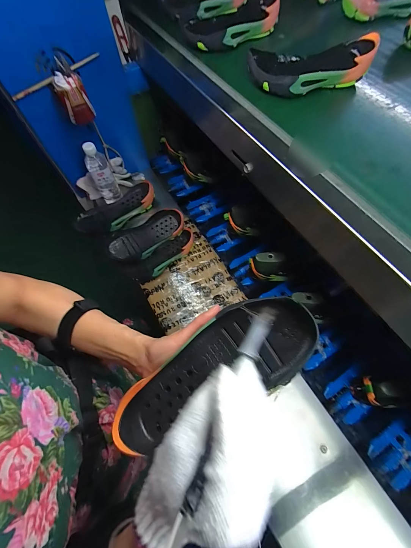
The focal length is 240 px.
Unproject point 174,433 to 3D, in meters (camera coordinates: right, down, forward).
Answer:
(-0.024, 0.124, 0.184)

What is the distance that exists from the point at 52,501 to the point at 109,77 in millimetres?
836

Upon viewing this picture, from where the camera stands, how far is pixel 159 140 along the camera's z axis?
86.9 centimetres

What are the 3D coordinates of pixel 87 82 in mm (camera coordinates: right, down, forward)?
(-315, -511, 635)

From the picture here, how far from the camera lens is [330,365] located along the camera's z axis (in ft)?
2.542

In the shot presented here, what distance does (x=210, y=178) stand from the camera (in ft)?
2.744

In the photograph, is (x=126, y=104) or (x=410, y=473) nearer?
(x=410, y=473)

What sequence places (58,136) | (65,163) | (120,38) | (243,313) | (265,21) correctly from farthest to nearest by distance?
(65,163)
(58,136)
(120,38)
(265,21)
(243,313)

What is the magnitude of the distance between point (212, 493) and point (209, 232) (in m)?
0.713

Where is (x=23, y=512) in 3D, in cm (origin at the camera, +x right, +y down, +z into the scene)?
(-12.6, 16.5, 16.4)

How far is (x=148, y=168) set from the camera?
94.0cm

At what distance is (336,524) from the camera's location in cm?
83.5

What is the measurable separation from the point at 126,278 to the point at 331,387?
61.8 cm

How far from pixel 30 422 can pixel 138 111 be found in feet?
2.783

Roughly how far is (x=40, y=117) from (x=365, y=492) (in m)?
1.619

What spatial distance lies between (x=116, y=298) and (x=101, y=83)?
23.00 inches

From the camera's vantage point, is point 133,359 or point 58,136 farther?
point 58,136

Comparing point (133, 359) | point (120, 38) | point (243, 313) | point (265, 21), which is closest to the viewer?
point (243, 313)

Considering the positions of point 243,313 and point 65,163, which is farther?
point 65,163

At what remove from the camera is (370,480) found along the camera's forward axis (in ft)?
2.934

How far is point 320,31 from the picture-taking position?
602mm

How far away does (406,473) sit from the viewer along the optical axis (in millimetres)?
526

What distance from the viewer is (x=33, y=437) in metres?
0.186
